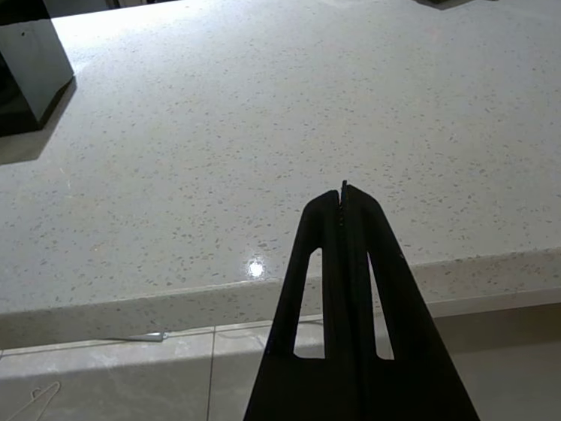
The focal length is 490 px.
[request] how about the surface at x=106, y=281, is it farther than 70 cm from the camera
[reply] nope
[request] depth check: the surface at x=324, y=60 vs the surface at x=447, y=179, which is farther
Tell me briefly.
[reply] The surface at x=324, y=60 is the farther one.
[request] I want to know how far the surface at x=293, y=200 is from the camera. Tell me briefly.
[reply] The surface at x=293, y=200 sits about 36.2 cm away.
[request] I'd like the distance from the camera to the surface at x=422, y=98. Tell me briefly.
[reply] 44.7 cm, roughly.
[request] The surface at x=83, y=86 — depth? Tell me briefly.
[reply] The depth is 55.7 cm.
